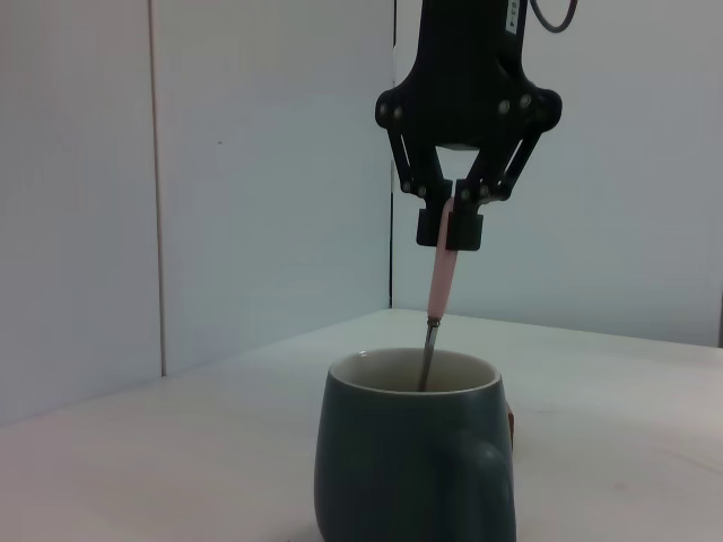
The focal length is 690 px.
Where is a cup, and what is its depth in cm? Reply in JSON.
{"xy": [412, 453], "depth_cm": 26.8}
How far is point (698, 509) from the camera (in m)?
0.378
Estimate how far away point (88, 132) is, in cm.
53.6
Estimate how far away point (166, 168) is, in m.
0.603
